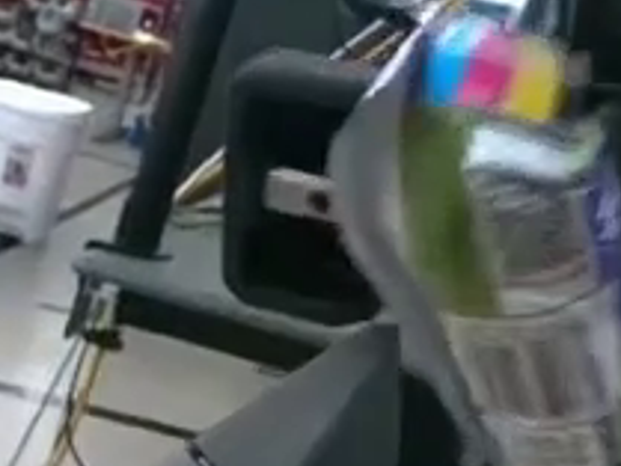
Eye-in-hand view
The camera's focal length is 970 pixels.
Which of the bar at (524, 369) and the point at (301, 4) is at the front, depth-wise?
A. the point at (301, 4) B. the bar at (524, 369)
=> B.
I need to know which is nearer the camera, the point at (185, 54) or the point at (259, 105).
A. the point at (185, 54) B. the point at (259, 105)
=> B.
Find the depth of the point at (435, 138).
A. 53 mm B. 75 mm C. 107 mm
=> C.
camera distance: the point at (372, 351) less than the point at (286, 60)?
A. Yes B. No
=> A.
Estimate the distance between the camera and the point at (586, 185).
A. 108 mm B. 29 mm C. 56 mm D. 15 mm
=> A.
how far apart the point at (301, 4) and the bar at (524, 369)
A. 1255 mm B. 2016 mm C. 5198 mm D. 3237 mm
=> A.
